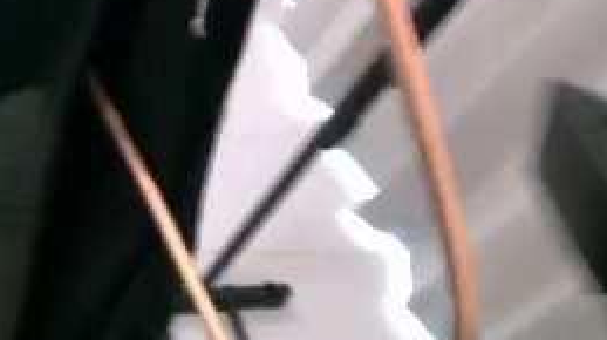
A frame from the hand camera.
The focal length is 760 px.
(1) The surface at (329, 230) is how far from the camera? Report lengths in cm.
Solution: 161
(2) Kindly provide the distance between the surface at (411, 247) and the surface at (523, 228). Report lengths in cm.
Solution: 29
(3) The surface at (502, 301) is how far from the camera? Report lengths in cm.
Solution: 145
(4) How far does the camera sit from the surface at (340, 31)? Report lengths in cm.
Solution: 184
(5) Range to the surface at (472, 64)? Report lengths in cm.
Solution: 153
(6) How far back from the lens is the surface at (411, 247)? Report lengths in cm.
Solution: 164
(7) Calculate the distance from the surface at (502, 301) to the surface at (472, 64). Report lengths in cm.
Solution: 46
